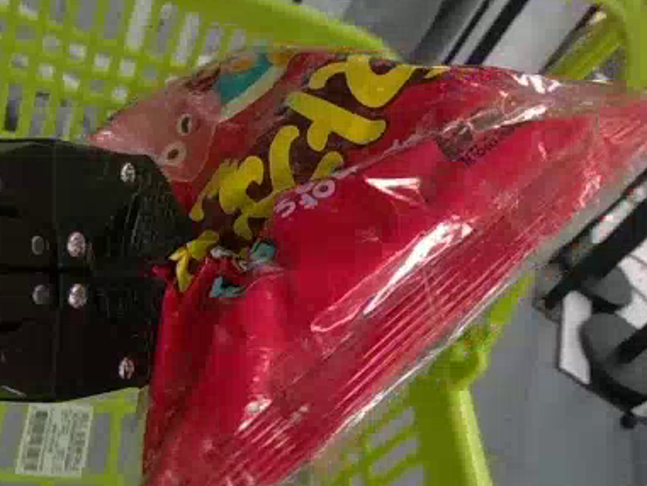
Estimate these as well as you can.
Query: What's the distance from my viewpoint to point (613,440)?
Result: About 176.5 cm.
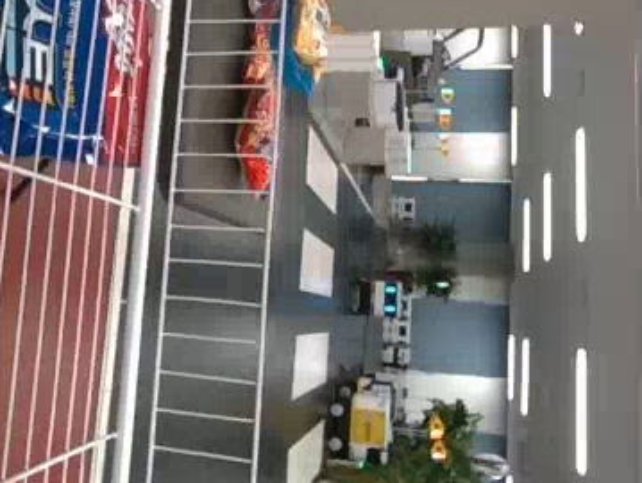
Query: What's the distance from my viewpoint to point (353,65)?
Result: About 261.8 cm.
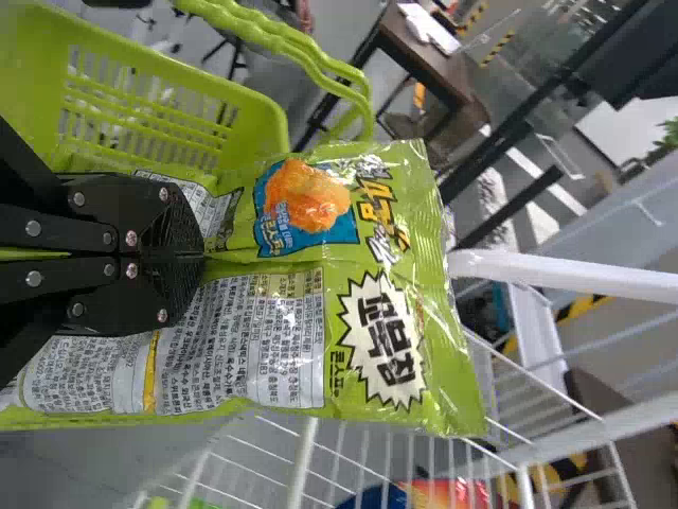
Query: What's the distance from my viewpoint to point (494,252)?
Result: About 28.6 cm.
